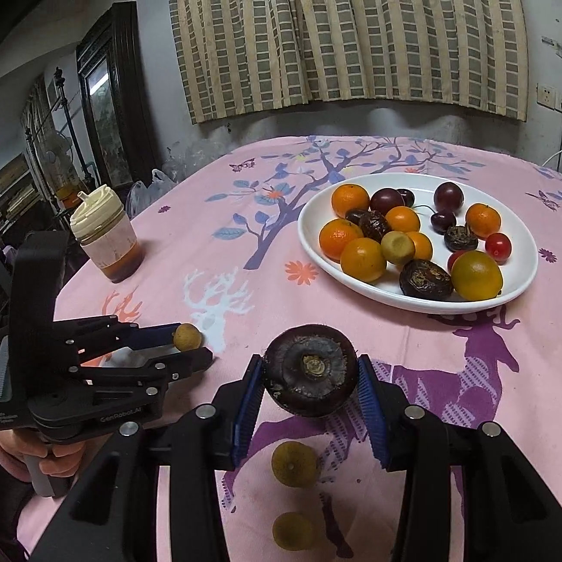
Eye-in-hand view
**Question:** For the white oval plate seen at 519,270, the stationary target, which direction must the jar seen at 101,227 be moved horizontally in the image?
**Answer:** right

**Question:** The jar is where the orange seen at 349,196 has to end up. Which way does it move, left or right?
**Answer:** left

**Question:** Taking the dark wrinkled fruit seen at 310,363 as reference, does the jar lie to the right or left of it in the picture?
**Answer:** left

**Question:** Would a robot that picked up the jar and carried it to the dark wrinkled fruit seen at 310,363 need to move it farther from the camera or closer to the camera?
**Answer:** closer

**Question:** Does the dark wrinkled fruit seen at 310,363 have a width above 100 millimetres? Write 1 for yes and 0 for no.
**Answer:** 0

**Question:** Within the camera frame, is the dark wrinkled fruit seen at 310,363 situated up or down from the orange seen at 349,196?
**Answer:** down

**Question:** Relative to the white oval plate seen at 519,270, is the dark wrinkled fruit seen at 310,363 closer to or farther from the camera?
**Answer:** closer

